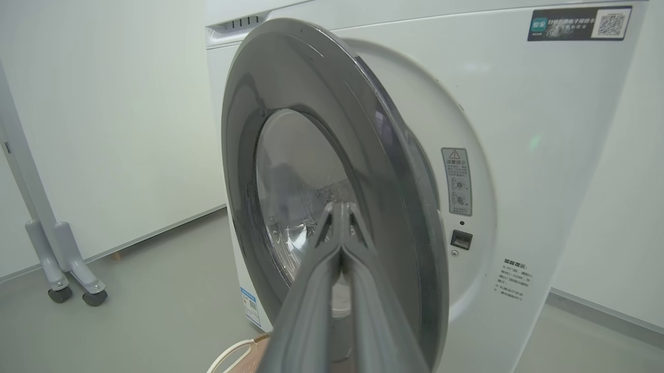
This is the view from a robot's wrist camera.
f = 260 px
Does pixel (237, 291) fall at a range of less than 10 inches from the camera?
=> No.
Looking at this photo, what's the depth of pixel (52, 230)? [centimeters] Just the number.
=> 77.3
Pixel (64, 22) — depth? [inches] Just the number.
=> 26.6
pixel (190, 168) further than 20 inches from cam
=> Yes.
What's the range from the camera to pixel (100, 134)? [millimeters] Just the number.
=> 815
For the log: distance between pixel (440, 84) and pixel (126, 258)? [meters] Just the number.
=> 1.162
